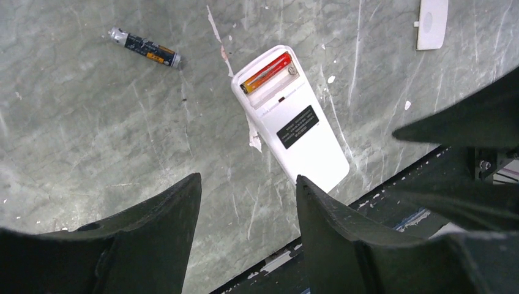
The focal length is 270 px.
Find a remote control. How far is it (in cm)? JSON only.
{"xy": [291, 116], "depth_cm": 20.6}
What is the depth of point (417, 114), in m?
0.290
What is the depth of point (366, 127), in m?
0.264
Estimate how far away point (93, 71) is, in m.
0.162
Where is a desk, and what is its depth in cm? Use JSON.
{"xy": [92, 134], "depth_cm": 17.0}
